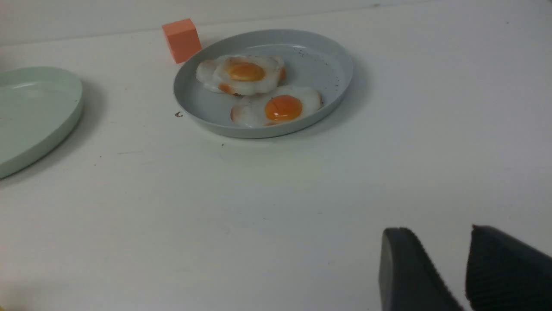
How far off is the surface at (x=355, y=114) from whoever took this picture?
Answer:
14.9 inches.
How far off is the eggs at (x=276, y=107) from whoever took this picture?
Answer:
15.0 inches.
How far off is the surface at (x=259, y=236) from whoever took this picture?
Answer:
11.4 inches.
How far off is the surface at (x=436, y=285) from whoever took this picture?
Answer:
3.2 inches.
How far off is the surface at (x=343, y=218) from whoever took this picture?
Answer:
11.5 inches.
